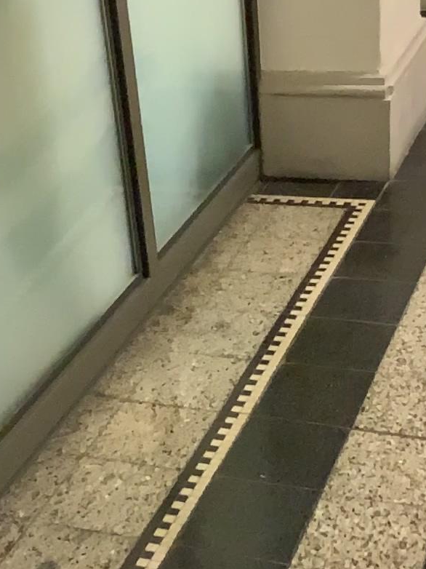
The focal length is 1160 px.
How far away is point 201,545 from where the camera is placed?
191cm

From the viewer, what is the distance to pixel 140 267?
2690 mm

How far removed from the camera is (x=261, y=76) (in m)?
3.26

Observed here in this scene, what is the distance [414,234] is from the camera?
9.59 ft

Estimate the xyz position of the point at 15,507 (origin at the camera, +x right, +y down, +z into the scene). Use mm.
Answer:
(-352, 397, 2044)

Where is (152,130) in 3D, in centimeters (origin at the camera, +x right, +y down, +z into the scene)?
(-14, -35, 265)

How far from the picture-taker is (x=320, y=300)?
265cm

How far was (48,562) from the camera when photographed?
190cm

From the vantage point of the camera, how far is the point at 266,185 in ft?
10.8

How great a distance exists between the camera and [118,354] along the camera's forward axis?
8.17ft

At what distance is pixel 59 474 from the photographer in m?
2.12
